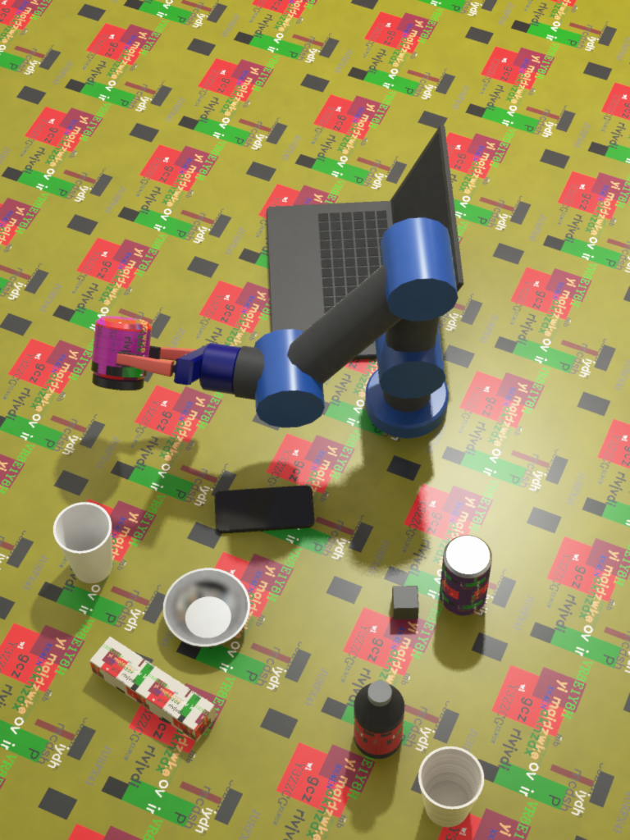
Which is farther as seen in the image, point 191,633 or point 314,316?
point 314,316

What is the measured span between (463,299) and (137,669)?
0.805m

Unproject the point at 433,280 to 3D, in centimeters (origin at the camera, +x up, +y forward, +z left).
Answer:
(18.2, 219.5, -15.5)

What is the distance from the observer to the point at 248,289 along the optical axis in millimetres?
2658

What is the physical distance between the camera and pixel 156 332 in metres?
2.615

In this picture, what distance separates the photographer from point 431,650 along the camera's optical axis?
2.314 m

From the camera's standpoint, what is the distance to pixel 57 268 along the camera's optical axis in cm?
268.7

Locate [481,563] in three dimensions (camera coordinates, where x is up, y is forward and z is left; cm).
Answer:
(-19.2, 224.8, -22.3)

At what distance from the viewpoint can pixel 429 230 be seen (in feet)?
7.338

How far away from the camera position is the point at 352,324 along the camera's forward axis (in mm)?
2260

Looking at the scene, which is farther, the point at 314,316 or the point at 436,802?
the point at 314,316

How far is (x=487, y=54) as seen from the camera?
2929 millimetres

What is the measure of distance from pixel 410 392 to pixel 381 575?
267mm

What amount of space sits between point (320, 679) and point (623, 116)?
3.790 feet

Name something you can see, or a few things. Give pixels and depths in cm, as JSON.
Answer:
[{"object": "cup", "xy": [84, 536], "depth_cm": 237.5}, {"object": "cube", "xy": [405, 602], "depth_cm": 231.5}]

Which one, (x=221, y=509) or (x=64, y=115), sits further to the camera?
(x=64, y=115)

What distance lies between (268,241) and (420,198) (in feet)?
0.849

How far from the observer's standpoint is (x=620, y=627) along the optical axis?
91.62 inches
